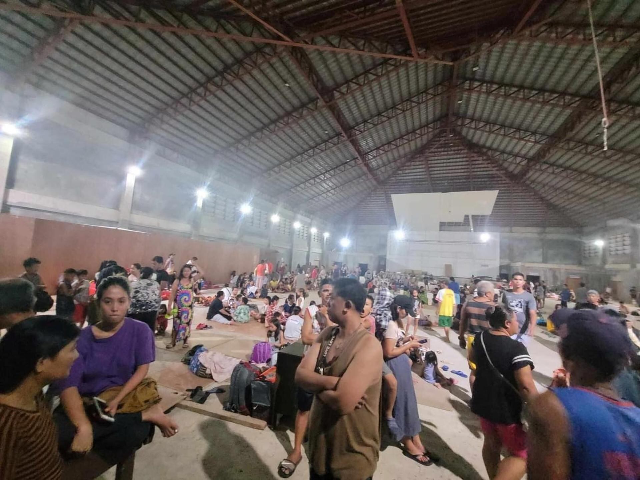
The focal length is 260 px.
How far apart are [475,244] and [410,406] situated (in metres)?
23.4

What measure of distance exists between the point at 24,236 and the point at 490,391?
11014mm

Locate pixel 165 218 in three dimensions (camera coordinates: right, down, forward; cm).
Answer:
(-729, -102, 1238)

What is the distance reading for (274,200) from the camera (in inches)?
770

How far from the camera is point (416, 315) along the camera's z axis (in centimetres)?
589

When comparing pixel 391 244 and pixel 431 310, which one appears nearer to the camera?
pixel 431 310

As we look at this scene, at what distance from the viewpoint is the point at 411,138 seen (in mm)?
14859

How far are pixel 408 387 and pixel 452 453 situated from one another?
34.7 inches

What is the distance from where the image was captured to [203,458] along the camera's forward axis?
96.6 inches

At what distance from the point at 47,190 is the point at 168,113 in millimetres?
4587

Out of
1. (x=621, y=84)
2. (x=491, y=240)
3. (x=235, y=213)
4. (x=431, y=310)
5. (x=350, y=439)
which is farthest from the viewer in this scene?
(x=491, y=240)

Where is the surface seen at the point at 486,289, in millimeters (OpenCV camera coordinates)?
(2419, 715, 3814)

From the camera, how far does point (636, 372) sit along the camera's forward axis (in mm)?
2109

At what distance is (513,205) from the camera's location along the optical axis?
64.6 feet

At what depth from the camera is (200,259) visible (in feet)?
43.2

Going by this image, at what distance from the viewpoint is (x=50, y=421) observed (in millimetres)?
1216

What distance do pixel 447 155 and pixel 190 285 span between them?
16675mm

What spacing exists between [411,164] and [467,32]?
33.3 feet

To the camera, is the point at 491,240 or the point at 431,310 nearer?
the point at 431,310

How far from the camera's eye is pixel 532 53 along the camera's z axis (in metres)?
8.20

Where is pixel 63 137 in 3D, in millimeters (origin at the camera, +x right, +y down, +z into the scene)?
(-8362, -3362, 8586)

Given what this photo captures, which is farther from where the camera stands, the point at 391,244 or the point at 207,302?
the point at 391,244

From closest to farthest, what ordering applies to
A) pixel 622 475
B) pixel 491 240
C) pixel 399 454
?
pixel 622 475 → pixel 399 454 → pixel 491 240
